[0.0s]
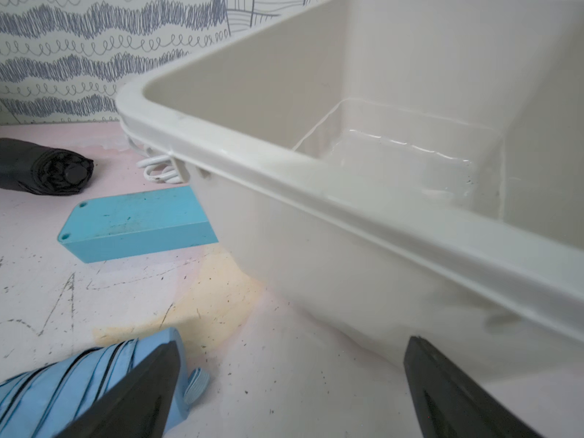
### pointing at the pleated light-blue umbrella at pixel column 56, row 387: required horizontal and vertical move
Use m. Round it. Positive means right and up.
[-0.13, -0.05]

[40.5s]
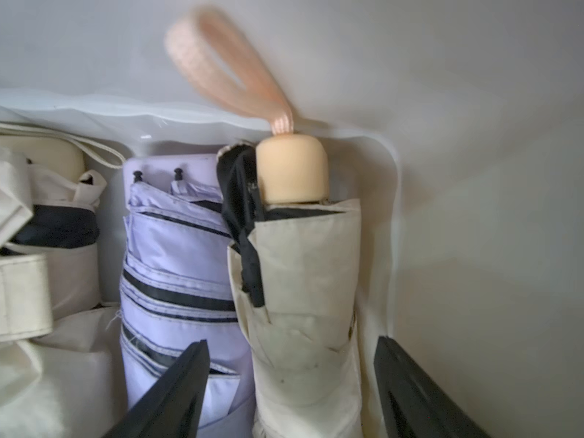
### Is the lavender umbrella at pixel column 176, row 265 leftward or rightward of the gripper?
left

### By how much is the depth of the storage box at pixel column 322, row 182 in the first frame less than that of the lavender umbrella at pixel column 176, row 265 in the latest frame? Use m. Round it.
0.04

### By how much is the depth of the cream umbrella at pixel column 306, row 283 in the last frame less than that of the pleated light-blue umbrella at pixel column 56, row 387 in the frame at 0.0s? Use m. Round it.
0.04

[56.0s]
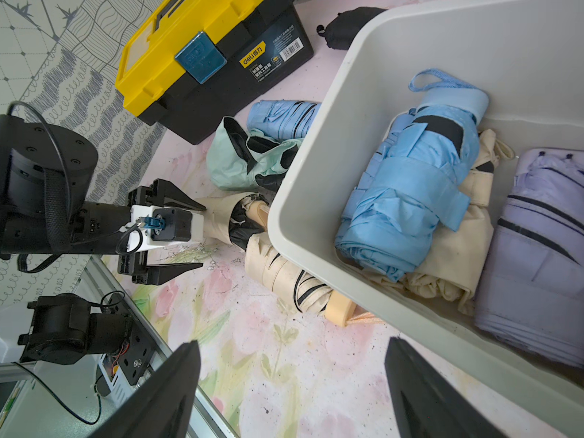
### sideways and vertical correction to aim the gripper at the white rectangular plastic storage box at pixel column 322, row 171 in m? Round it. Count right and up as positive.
[0.03, 0.02]

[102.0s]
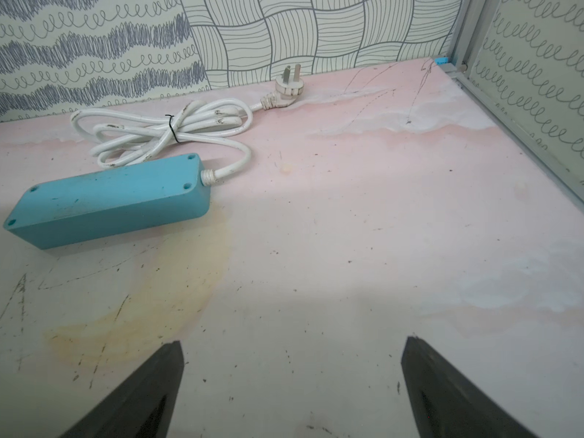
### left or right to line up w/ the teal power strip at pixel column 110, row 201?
left

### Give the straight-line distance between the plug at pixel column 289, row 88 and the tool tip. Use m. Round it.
0.27

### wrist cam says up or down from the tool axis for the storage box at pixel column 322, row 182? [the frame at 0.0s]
up

